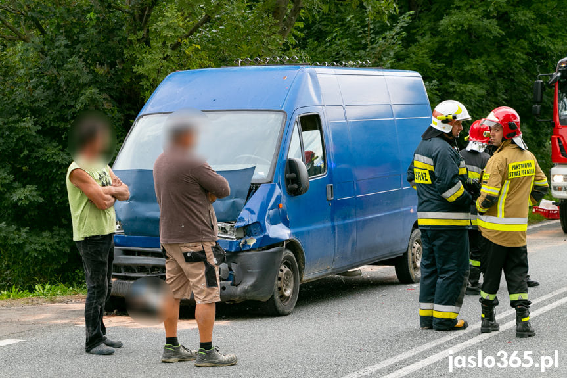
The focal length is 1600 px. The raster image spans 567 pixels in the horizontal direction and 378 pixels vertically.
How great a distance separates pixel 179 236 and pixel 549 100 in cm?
3268

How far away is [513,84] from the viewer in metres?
42.7

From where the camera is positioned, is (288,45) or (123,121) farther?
(288,45)

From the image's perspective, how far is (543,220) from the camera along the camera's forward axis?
37.0 meters

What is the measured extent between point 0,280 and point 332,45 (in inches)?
528

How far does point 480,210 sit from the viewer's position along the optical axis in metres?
14.0

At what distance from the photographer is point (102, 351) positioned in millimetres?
12734

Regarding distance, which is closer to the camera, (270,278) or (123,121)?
(270,278)

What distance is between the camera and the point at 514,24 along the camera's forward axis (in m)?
40.4

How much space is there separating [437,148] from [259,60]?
5.96 m

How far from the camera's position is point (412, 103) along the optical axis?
21710mm

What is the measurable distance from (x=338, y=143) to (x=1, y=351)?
5987mm

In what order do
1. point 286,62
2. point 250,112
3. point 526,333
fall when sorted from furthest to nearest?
point 286,62
point 250,112
point 526,333

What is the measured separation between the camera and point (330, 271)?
17.6m

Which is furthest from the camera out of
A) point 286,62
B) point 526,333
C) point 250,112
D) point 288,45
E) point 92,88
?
point 288,45

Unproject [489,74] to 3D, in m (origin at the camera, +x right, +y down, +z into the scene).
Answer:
(5.29, -2.93, 41.00)

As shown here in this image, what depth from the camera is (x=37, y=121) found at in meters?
26.5

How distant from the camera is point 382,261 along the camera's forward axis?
2097 cm

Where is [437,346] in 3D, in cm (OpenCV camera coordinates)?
(126, 129, 1313)

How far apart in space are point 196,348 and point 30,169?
13848mm

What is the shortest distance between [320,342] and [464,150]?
5051 millimetres

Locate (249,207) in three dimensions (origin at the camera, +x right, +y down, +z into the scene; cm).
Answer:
(-32, 17, 1512)

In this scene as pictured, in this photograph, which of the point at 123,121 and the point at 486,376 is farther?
the point at 123,121
